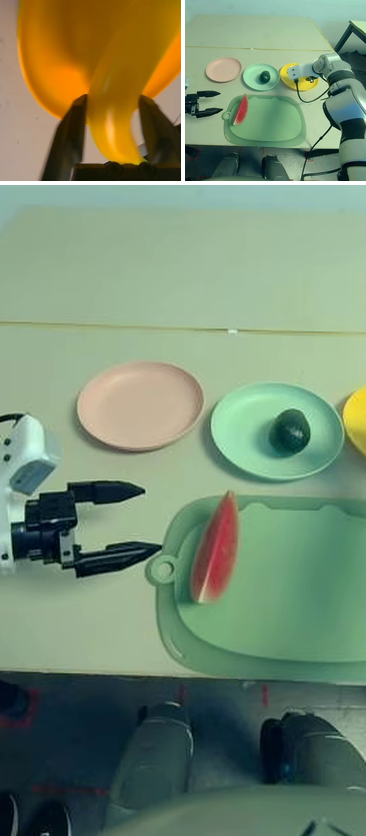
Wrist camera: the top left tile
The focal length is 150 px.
Q: What's the depth to the yellow banana @ (113,75), in mm? Number only.
A: 103
Q: Depth of the surface at (118,59) from the viewer, in mm? Number only.
A: 101
Q: The surface at (123,56) — depth, in mm? Number only.
A: 100
